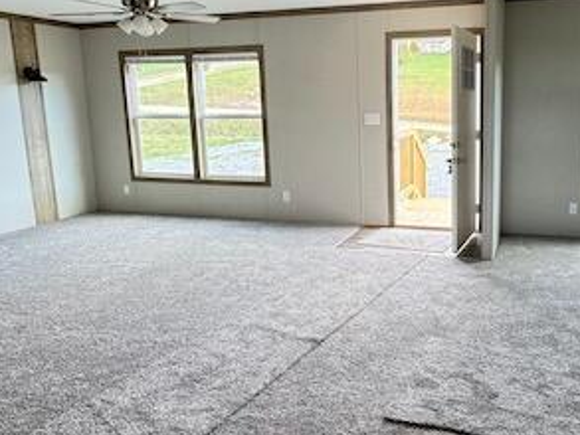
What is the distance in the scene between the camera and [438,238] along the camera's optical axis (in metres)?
5.35

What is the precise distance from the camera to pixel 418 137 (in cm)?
709

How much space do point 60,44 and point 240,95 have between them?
2.39 m

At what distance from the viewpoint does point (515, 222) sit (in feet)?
17.3

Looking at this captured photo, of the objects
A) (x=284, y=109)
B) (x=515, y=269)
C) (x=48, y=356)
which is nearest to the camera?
(x=48, y=356)

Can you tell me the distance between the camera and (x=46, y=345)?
11.8 feet

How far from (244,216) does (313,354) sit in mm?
3879

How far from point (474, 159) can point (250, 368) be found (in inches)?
115

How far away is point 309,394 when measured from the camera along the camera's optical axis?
271 centimetres

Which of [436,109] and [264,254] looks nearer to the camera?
[264,254]

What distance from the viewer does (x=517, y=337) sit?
307 centimetres

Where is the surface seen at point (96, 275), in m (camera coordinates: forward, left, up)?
(4.92, 1.54, -0.46)

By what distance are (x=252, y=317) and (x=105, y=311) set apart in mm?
1062

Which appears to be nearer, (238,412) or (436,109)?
(238,412)

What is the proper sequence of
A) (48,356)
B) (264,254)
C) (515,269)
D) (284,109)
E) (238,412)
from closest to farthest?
1. (238,412)
2. (48,356)
3. (515,269)
4. (264,254)
5. (284,109)

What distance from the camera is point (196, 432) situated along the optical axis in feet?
8.23

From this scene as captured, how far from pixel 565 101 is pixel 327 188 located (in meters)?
2.81

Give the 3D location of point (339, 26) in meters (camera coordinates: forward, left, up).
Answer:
(5.80, -0.58, 2.14)

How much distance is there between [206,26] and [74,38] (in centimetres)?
192

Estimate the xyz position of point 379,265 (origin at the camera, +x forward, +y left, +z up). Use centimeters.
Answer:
(462, -81, -41)

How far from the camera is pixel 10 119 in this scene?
673 centimetres

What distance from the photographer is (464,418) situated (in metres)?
2.35
